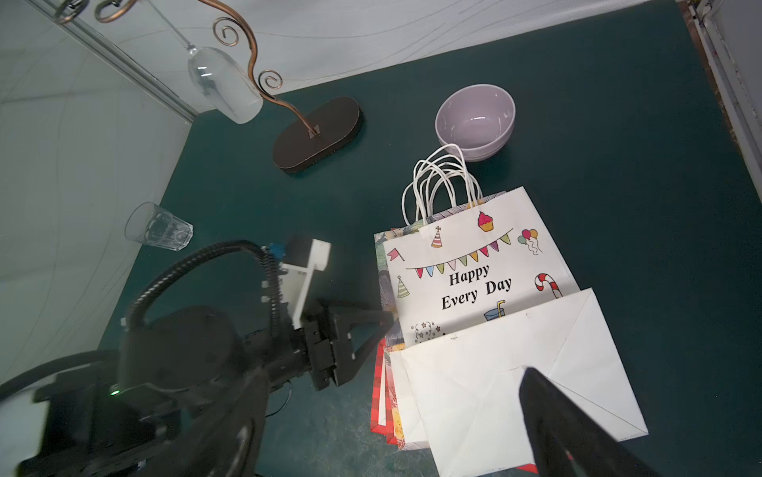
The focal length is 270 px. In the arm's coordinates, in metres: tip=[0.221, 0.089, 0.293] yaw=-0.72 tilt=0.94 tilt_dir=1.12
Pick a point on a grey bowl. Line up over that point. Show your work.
Grey bowl: at (474, 120)
Going straight down, the gripper lands at: (462, 372)
Error right in the image ≈ 0.050 m
Error up in the image ≈ 0.347 m
Image right, in the arm's axes = (cos(yaw), sin(yaw)) = (cos(-0.72), sin(-0.72)) = (0.752, -0.659)
Image up, in the arm's axes = (-sin(yaw), cos(yaw)) = (0.659, 0.752)
Move = error right × image right + error up × image up = 0.050 × (0.752, -0.659) + 0.347 × (0.659, 0.752) = (0.266, 0.228) m
New position = tip + move = (0.221, 0.089) + (0.266, 0.228) = (0.487, 0.317) m
Length of the move = √(0.266² + 0.228²) = 0.350 m
Lined up already (within 0.02 m)? 0.350 ≥ 0.02, so no
